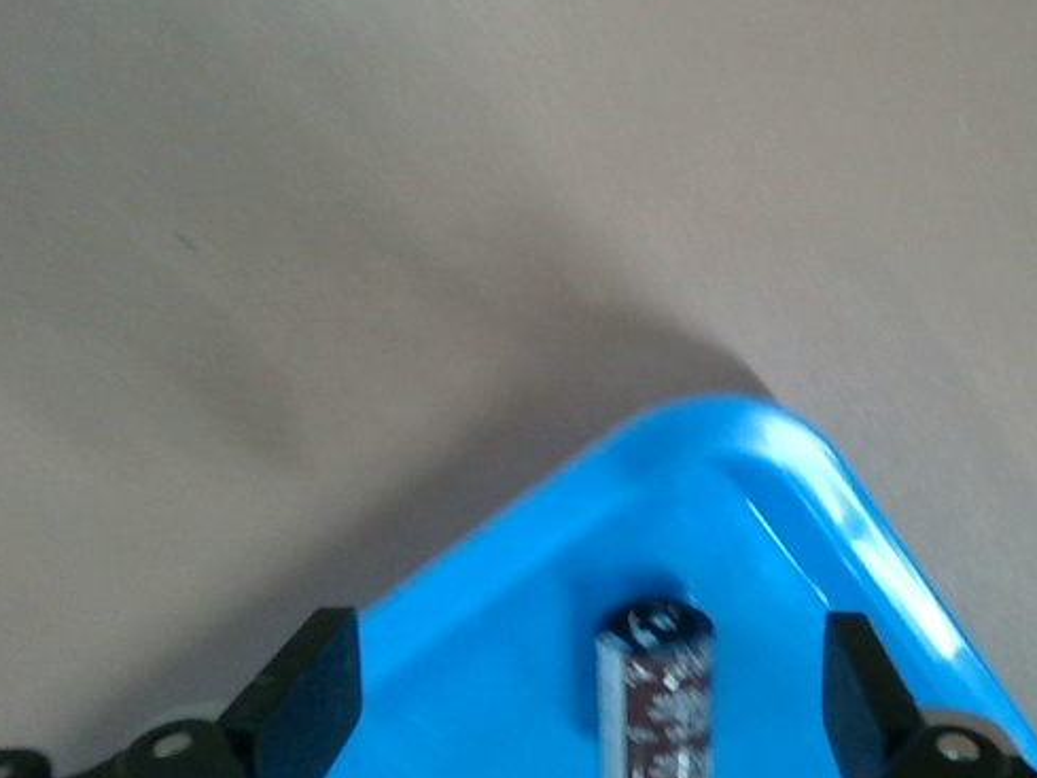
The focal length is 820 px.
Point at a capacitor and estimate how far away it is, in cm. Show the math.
Position in the image: (658, 711)
Endpoints: (599, 711), (711, 711)
Span in pixels = 711 − 599 = 112 px
Real span ≈ 2.7 cm
Depth = focal length × real span ÷ span in pixels = 820 × 2.7 ÷ 112 = 19.8 cm
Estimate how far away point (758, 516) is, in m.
0.218
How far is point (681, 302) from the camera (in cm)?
21.0
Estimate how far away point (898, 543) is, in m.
0.193
